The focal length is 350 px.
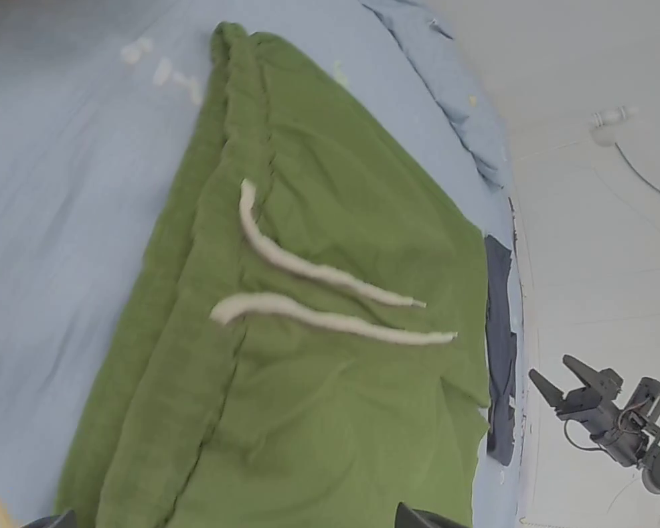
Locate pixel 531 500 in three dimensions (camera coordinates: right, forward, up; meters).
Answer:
(0.565, 0.738, -0.563)

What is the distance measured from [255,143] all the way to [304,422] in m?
0.14

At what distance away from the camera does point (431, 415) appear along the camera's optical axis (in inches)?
10.75

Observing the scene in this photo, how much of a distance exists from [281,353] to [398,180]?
0.22 m

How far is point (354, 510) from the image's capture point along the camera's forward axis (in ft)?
0.53

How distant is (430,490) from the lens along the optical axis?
26.8 centimetres

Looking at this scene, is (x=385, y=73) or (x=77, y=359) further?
(x=385, y=73)

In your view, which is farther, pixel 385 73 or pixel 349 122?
pixel 385 73

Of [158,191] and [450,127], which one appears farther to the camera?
[450,127]

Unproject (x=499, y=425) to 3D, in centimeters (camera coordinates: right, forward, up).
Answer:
(29.8, 53.9, -25.2)

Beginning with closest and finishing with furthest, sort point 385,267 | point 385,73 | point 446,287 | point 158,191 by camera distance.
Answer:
1. point 158,191
2. point 385,267
3. point 446,287
4. point 385,73

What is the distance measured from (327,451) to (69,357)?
123mm

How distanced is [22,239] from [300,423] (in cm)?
13.9

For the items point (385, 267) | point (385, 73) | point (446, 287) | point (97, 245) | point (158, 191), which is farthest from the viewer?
point (385, 73)

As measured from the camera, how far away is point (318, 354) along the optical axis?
17.3cm

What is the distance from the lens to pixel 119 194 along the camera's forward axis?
0.14 m

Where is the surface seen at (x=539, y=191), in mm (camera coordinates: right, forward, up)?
(741, 1208, 274)

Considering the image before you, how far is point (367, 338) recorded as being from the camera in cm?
22.6

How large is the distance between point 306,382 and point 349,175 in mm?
143

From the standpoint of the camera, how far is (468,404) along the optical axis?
1.309 feet

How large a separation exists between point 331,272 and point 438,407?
174 millimetres

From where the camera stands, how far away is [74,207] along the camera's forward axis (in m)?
0.12

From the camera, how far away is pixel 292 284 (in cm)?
18.3
